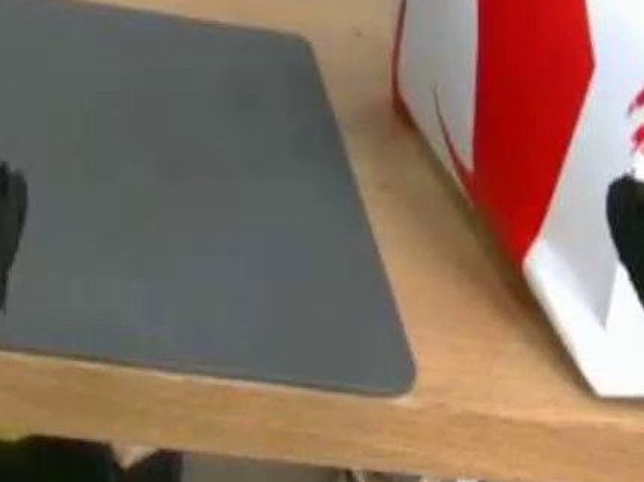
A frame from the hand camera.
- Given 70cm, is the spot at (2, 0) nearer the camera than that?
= Yep
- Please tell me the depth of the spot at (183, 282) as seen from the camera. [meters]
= 0.290
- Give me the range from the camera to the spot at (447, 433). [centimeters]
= 26.3
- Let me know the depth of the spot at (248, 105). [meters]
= 0.456
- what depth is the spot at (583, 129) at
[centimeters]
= 25.9
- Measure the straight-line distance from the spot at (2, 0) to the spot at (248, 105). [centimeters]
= 23.0
